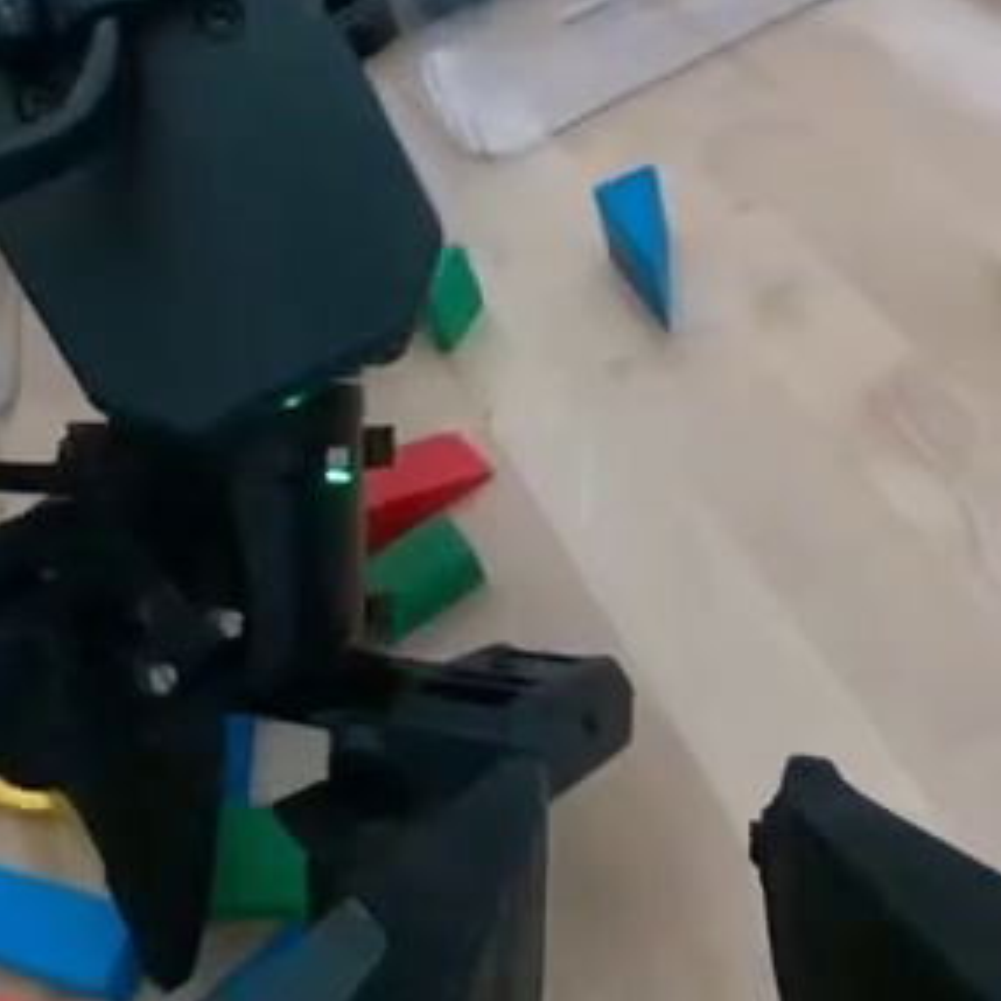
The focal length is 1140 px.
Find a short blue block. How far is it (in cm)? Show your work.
Location: (12, 918)
Opposite edges: (18, 971), (48, 882)
Apparent span = sqrt((48 - 18)**2 + (971 - 882)**2) = 94 px
Actual span ~ 2.5 cm
Distance = focal length * actual span / apparent span = 1140 * 2.5 / 94 = 30.3 cm
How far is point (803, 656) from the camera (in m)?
0.326
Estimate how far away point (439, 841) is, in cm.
8.2
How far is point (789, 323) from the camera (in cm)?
40.6
